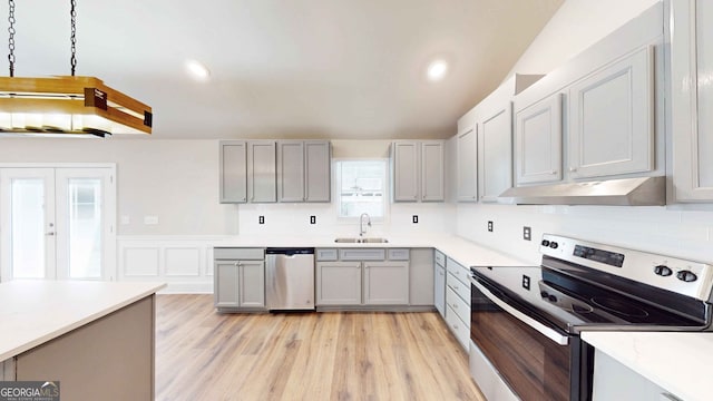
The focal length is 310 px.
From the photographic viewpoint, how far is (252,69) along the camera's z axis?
10.2 feet

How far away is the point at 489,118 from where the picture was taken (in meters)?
2.68

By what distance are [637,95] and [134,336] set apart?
2.81 meters

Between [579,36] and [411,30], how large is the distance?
1277mm

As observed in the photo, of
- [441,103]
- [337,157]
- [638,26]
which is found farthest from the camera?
[337,157]

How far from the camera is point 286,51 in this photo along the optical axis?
9.59 feet

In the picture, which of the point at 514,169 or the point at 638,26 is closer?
the point at 638,26

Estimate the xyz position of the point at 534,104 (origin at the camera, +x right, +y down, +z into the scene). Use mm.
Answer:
(1164, -631, 2006)

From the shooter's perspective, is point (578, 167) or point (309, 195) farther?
point (309, 195)

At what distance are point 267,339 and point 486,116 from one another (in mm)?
2991

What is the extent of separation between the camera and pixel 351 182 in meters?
4.41

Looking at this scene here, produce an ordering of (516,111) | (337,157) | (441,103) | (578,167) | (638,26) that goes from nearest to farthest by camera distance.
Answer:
(638,26), (578,167), (516,111), (441,103), (337,157)

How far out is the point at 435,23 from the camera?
268 cm

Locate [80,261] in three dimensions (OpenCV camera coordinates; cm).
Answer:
(-403, 89, 448)

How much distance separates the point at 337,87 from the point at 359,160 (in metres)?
1.24

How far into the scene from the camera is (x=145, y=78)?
3227 millimetres

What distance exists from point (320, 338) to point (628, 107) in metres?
2.94

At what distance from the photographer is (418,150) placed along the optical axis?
400 cm

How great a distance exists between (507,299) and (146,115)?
2.27 meters

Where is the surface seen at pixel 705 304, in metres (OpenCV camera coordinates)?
(1.34, 0.40, 1.18)

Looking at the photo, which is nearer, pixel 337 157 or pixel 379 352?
pixel 379 352

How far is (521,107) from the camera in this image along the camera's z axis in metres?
2.17

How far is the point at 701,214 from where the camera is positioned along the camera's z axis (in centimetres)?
133
